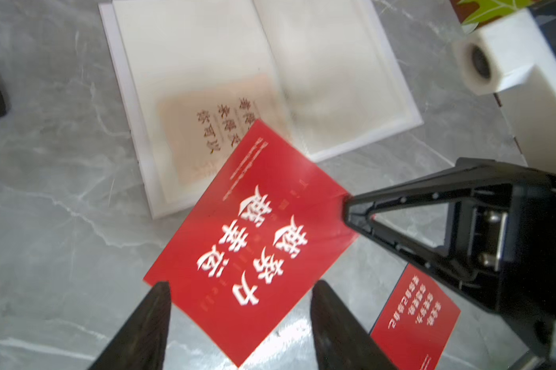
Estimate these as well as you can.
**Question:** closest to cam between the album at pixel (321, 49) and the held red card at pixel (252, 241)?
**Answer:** The held red card.

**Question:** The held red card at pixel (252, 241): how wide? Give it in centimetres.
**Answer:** 9.2 cm.

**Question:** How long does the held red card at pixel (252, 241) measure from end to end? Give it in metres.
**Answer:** 0.135 m.

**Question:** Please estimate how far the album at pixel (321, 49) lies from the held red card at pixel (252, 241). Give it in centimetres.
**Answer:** 30.8 cm.

